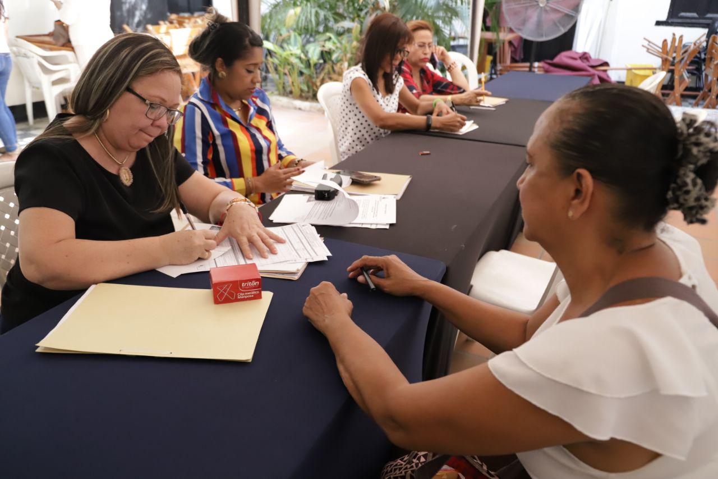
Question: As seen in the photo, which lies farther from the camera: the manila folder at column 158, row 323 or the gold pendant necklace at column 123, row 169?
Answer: the gold pendant necklace

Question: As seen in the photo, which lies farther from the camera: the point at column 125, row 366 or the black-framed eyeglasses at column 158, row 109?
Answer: the black-framed eyeglasses at column 158, row 109

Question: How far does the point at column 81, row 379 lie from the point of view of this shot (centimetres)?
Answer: 108.4 centimetres

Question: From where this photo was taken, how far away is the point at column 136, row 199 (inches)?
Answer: 58.9 inches

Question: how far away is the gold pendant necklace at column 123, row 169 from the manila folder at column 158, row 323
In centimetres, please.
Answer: 41.3 centimetres

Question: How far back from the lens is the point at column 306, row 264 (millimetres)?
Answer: 1384 millimetres

